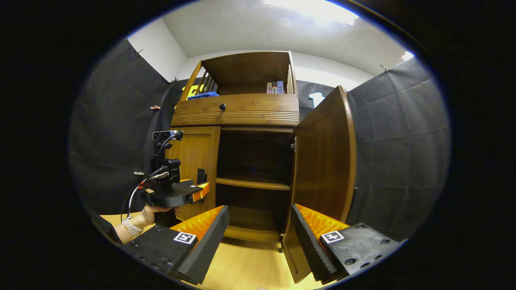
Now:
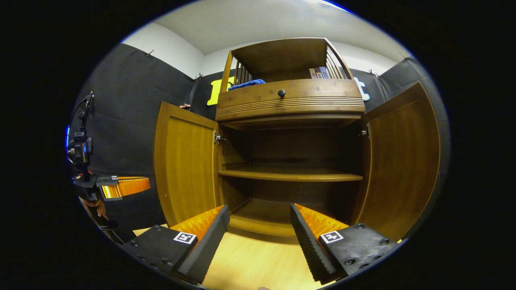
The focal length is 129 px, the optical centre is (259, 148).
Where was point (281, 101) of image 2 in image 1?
[221, 114]
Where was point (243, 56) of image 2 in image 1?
[211, 66]
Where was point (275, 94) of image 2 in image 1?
[217, 107]
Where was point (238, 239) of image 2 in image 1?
hidden
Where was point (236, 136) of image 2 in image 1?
hidden
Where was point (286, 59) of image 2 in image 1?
[250, 73]
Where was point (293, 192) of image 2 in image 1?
[239, 198]
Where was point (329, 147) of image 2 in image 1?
[274, 158]
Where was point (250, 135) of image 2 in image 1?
hidden
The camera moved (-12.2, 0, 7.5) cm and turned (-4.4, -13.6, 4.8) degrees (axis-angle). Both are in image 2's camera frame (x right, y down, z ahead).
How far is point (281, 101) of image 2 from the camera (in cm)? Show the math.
In image 1: (221, 114)
Lens distortion: too large to triangulate
Depth by eye ~ 41.1 cm
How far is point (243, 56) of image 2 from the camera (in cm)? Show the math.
In image 1: (211, 66)
Lens distortion: too large to triangulate
Depth by eye ~ 66.0 cm
